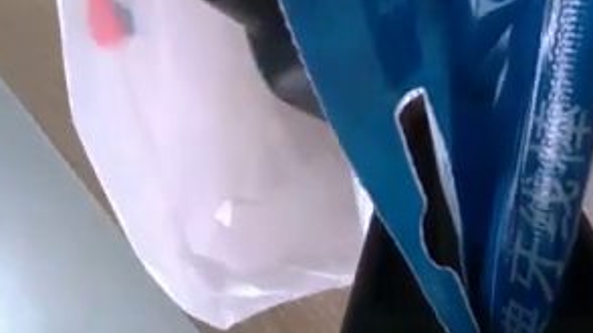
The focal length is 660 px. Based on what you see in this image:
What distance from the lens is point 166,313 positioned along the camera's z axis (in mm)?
1298

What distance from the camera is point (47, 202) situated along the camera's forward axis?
4.870 feet

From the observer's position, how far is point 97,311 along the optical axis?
4.499ft

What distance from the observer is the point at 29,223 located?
1499 mm

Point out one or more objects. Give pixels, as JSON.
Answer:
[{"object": "bag", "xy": [194, 174]}, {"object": "packet", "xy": [505, 93]}]

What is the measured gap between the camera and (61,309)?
1416 millimetres

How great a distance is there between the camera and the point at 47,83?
400 mm

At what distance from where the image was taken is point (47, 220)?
58.09 inches

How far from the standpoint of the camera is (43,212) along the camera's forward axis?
58.36 inches
